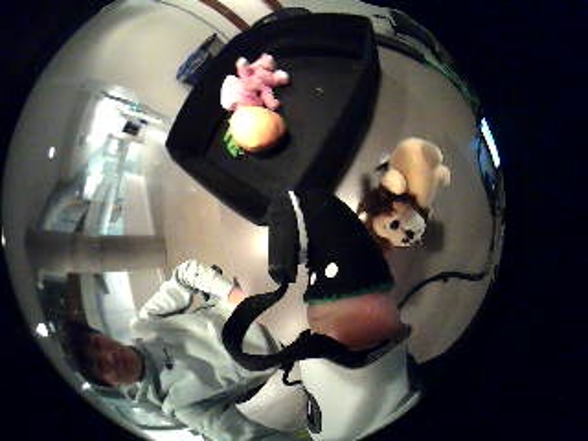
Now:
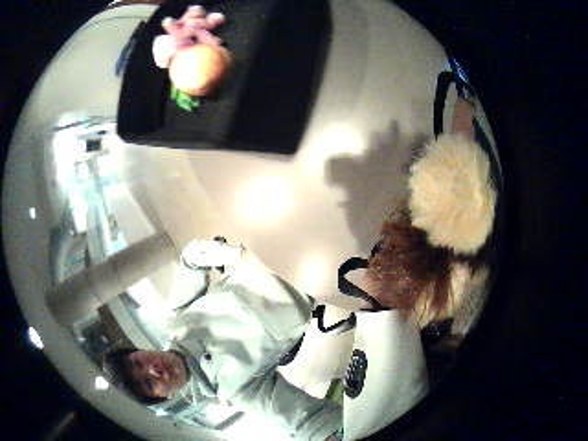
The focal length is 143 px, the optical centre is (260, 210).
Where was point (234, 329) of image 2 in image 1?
[203, 352]
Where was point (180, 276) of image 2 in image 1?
[168, 287]
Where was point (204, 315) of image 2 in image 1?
[178, 329]
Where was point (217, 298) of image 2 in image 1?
[196, 320]
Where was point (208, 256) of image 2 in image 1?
[200, 279]
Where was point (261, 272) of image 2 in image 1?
hidden
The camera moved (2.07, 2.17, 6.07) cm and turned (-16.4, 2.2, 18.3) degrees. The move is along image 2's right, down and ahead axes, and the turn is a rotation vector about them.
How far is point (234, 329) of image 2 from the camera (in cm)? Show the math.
Match in image 1: (203, 352)
Lens distortion: too large to triangulate
Depth by eye ≈ 31.0 cm
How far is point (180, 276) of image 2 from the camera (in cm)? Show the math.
Match in image 1: (168, 287)
Lens distortion: too large to triangulate
Depth by eye ≈ 44.8 cm
